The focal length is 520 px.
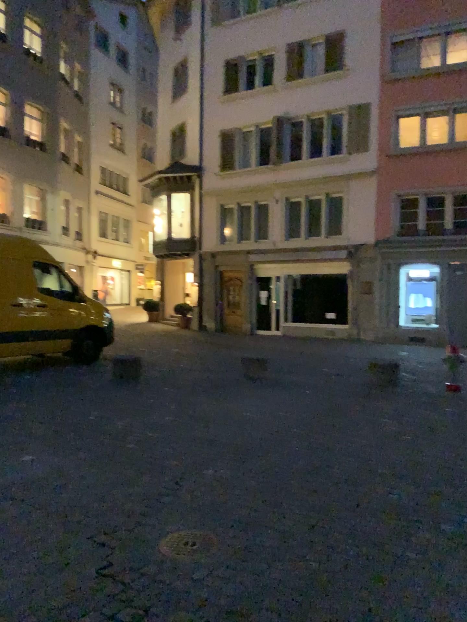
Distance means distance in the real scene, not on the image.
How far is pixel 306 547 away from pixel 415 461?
191cm

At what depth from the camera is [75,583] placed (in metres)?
2.39

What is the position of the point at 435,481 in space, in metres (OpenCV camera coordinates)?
(1.50, 1.31, 3.81)

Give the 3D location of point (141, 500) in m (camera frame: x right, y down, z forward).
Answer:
(-0.59, 1.27, 3.34)

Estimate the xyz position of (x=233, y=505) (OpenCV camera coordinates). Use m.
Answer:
(0.01, 1.28, 3.29)

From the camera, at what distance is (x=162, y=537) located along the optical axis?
2842 mm

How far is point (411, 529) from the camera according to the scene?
2.96 m

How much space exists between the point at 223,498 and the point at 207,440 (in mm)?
1442

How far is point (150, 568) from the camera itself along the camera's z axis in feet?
8.24

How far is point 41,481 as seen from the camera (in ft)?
12.1

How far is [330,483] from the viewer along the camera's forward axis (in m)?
3.73

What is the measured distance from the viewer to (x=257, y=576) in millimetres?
2463

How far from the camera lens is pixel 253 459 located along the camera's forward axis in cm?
427

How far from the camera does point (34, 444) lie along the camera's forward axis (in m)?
4.51
